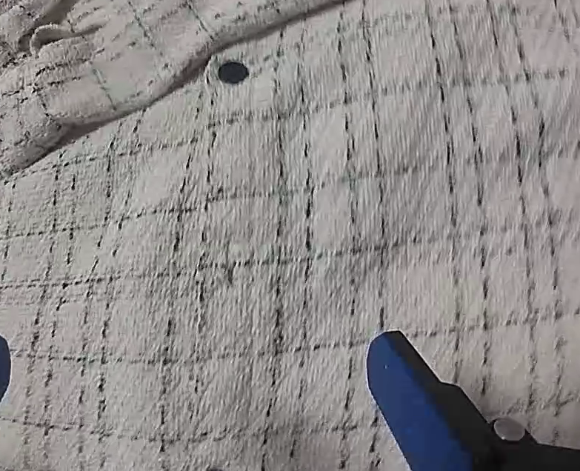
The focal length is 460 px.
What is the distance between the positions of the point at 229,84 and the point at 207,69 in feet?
0.056

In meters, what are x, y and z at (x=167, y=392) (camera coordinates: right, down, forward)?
(-0.046, 0.063, 0.168)

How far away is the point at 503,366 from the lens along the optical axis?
0.138 m

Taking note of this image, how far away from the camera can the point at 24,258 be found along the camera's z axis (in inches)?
7.65

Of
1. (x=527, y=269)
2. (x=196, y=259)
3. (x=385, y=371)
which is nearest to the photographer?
(x=385, y=371)

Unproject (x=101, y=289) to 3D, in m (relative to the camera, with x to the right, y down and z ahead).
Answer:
(-0.081, 0.024, 0.184)

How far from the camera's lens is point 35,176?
0.658ft

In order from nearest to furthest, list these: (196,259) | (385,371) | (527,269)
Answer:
(385,371) < (527,269) < (196,259)

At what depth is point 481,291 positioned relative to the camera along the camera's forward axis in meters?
0.144

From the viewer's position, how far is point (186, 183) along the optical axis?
187 mm

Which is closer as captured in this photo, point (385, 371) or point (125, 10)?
point (385, 371)

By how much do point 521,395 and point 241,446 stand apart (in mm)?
104

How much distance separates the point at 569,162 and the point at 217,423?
16.4 cm

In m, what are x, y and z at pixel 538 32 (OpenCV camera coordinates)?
(0.115, -0.084, 0.165)

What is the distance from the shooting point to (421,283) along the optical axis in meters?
0.150

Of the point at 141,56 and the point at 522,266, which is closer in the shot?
the point at 522,266

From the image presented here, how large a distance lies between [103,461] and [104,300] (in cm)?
7.2

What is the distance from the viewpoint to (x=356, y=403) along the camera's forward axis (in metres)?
0.157

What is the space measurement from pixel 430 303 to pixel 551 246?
49 millimetres

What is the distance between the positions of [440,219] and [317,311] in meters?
0.054

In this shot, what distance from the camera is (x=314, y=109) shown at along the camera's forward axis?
0.174m

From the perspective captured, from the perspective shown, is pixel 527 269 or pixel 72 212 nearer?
pixel 527 269

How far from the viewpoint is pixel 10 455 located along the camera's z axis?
0.173m
